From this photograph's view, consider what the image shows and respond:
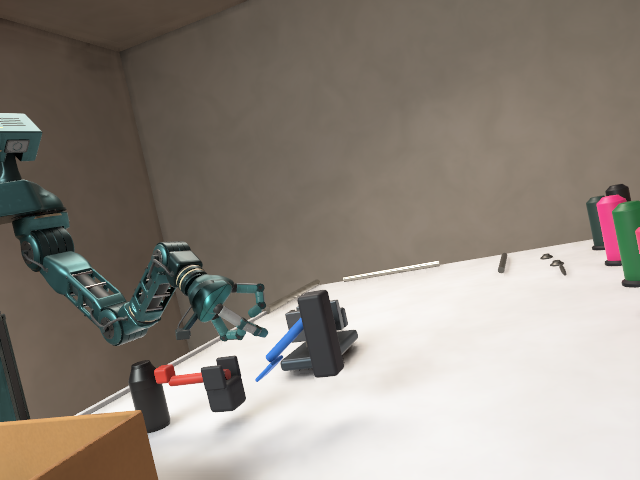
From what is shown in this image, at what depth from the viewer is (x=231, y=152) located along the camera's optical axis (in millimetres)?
4782

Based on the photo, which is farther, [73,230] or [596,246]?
[73,230]

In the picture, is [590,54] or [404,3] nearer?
[590,54]

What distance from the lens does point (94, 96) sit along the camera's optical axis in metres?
4.65

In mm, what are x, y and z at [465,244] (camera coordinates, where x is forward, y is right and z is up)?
(4179, 1116, -35)

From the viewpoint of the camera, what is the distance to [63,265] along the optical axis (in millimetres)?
1336

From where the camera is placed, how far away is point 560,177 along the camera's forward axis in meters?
3.89

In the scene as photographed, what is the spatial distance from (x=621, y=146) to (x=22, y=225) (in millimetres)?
3727

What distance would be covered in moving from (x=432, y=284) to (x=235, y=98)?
307.9 cm

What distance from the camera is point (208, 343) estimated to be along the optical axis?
1.97 meters

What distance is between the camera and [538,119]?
3894 mm

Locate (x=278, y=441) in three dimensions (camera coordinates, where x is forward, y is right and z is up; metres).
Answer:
(0.981, -0.075, -0.363)

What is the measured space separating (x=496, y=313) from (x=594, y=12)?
10.128ft

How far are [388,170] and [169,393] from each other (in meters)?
3.16

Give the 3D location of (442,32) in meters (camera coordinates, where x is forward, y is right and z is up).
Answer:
(4.048, 0.910, 1.542)

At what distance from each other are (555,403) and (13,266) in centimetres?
367.4

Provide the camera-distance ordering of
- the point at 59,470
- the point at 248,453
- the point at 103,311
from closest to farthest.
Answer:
the point at 59,470 → the point at 248,453 → the point at 103,311

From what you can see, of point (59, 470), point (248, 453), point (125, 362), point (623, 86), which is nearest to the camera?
point (59, 470)

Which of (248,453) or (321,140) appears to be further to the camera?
(321,140)

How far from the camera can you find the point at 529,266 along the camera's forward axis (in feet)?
7.09

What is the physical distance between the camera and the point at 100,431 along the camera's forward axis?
2.692 ft

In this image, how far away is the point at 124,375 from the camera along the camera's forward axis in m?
4.37

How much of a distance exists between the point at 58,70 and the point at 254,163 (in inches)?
67.07
